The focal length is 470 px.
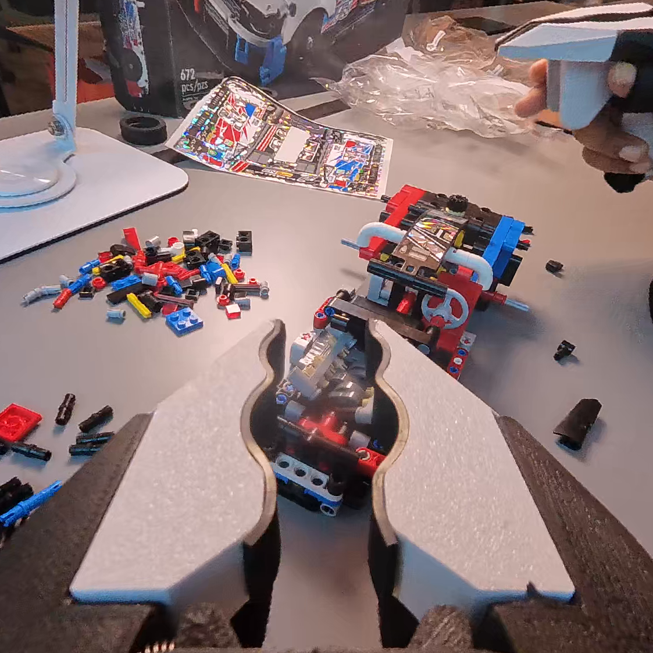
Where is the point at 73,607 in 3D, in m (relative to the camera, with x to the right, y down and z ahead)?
(-0.033, 0.037, 0.058)

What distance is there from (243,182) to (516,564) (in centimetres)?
41.6

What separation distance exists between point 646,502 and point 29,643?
0.848ft

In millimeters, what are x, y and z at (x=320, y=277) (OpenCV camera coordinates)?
(-5, -33, 334)

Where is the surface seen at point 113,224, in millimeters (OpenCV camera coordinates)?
(-158, -73, 355)

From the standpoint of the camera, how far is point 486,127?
21.19 inches

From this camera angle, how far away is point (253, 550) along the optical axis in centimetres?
6.7

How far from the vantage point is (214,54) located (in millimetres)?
526

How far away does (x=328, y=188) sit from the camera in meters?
0.445

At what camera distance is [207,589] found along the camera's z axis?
6.3 cm

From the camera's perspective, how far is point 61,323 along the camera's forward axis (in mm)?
269

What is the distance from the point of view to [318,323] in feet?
0.784

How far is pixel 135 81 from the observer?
0.514m

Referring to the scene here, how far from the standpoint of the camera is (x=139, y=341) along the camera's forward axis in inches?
10.43
